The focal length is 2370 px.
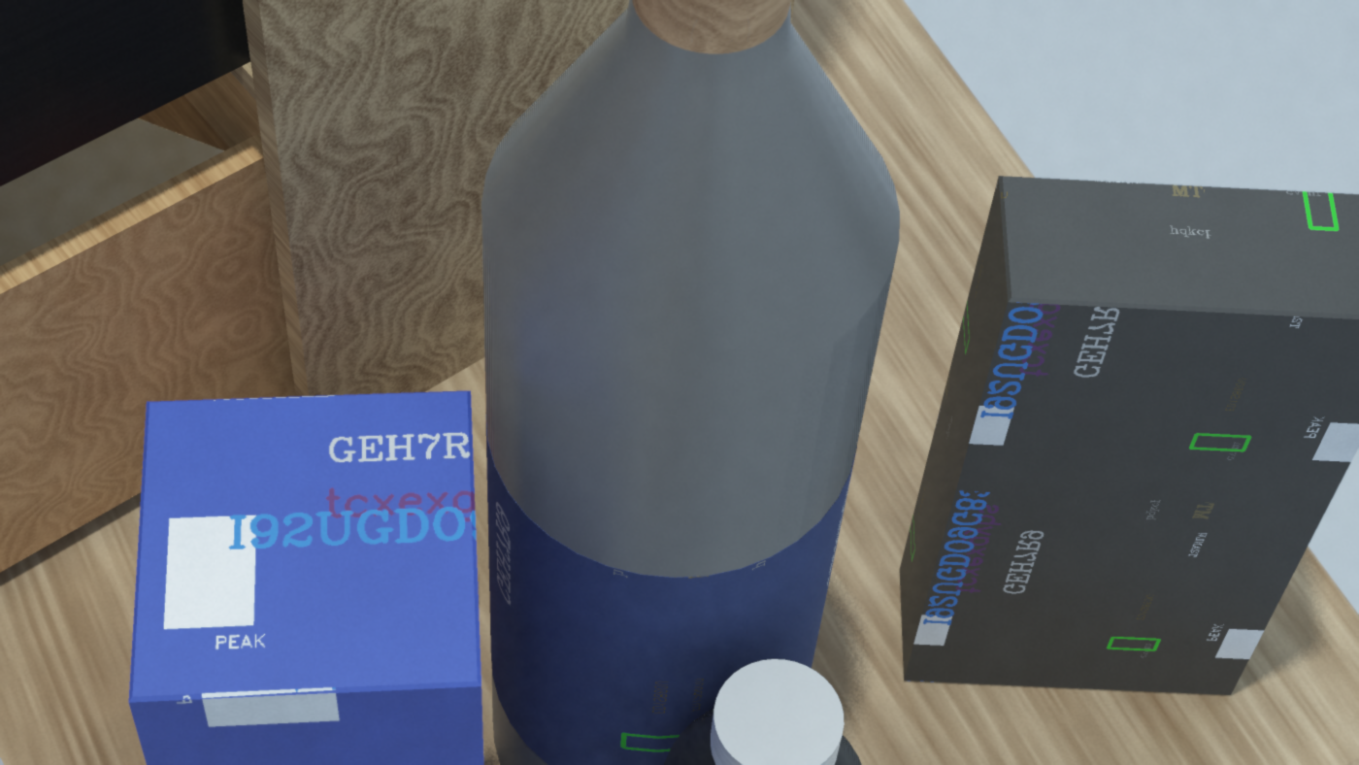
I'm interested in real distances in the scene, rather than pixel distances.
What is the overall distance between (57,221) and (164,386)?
87mm

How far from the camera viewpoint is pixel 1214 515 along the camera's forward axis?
24.46 inches

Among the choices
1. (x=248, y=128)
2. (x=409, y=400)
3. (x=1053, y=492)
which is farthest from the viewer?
(x=248, y=128)

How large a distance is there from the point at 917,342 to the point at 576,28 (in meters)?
0.173

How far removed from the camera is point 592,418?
49.3 cm

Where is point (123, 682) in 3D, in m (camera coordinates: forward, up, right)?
(0.685, -0.087, -0.160)

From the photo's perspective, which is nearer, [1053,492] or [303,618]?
[303,618]

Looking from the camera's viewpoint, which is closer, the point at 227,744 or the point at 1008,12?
the point at 227,744

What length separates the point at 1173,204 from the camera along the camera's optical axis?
0.568 meters

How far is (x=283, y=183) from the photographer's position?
0.629 m

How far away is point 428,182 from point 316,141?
2.08 inches

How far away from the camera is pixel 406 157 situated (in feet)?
2.154

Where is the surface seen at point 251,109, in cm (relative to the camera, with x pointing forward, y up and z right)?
(75.0, 8.6, -13.5)

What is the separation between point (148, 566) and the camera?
47.8 cm

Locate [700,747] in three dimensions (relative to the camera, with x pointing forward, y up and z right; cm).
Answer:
(56.5, -8.7, 0.5)

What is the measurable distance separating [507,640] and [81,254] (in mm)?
150

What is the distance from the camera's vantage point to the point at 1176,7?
1.947 meters

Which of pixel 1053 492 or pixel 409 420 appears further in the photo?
pixel 1053 492

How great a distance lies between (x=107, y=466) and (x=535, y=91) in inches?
6.55

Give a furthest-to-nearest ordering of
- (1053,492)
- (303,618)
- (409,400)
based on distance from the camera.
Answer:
1. (1053,492)
2. (409,400)
3. (303,618)

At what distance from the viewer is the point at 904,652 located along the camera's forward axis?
2.298 ft

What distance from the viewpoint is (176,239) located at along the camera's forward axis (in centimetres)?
64.0

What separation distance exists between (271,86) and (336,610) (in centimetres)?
17.6
